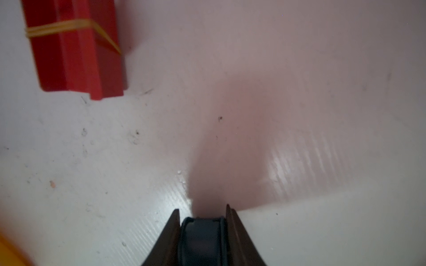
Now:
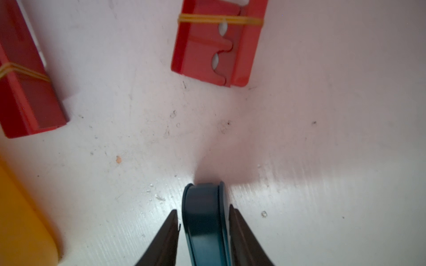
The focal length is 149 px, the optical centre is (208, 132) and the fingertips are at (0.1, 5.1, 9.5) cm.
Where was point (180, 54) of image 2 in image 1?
[52, 71]
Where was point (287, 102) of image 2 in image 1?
[187, 101]
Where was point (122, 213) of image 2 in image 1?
[73, 233]
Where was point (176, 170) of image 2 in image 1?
[105, 187]
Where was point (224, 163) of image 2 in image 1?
[146, 173]
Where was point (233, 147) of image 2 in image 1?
[149, 157]
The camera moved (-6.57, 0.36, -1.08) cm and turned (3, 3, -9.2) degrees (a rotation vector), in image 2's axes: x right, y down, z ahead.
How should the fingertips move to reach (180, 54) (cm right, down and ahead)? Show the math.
Same point in image 1: (52, 71)
Lens distortion: small
Corrected for the turn = (52, 71) rotated by (-3, -3, 9.2) degrees = (51, 51)
Shift in x = 51 − 180 = -129 px
Pixels from centre = 51 − 208 = -157 px
Depth = (focal length × move right − pixels from centre × move ahead) / shift = (149 × (-6.57) − (-157) × (-1.08)) / (-129) = (-978.93 − 169.56) / (-129) = -1148.49 / (-129) = 8.9 cm
Right of the camera ≈ -1.7 cm
Down from the camera ≈ -4.4 cm
From the fingertips = (right, down, depth) − fingertips = (-1.7, -4.4, 8.9) − (0.1, 5.1, 9.5) = (-1.8, -9.5, -0.6) cm
Between the fingers? no
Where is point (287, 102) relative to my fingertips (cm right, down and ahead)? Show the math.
Same point in image 1: (187, 101)
Lens distortion: small
Corrected for the turn = (187, 101) rotated by (-3, -3, 9.2) degrees = (184, 105)
Shift in x = 184 − 287 = -103 px
Pixels from centre = 184 − 208 = -24 px
Depth = (focal length × move right − pixels from centre × move ahead) / shift = (149 × (-6.57) − (-24) × (-1.08)) / (-103) = (-978.93 − 25.92) / (-103) = -1004.85 / (-103) = 9.8 cm
Right of the camera ≈ 5.2 cm
Down from the camera ≈ -1.8 cm
From the fingertips = (right, down, depth) − fingertips = (5.2, -1.8, 9.8) − (0.1, 5.1, 9.5) = (5.1, -6.9, 0.3) cm
Between the fingers? no
